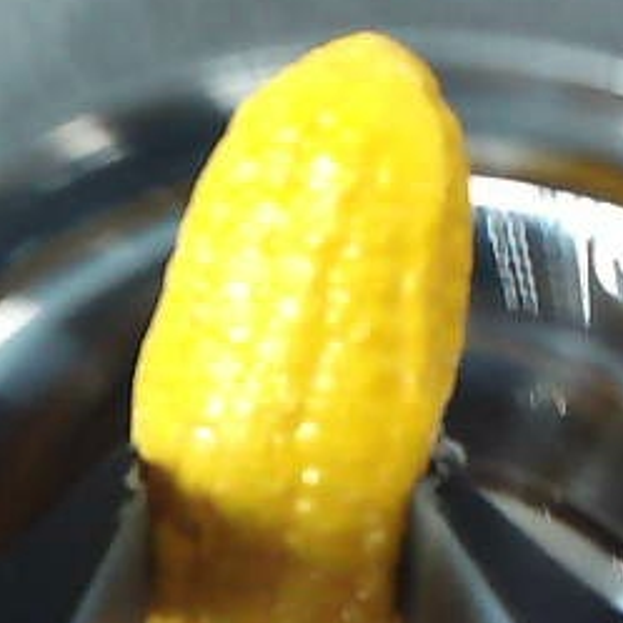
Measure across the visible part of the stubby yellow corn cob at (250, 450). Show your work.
Actual size ≈ 3.2 cm
Edges: (131, 426), (416, 484)
Size in the image = √((416 - 131)² + (484 - 426)²) = 291 px
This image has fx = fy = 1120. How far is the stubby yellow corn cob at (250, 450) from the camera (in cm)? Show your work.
Distance from the camera = focal length × actual size / size in the image = 1120 × 3.2 / 291 = 12.3 cm
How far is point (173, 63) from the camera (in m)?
0.365
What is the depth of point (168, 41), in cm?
36.9
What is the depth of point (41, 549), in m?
0.101
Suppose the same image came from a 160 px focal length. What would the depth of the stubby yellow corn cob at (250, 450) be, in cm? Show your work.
Distance from the camera = focal length × actual size / size in the image = 160 × 3.2 / 291 = 1.8 cm
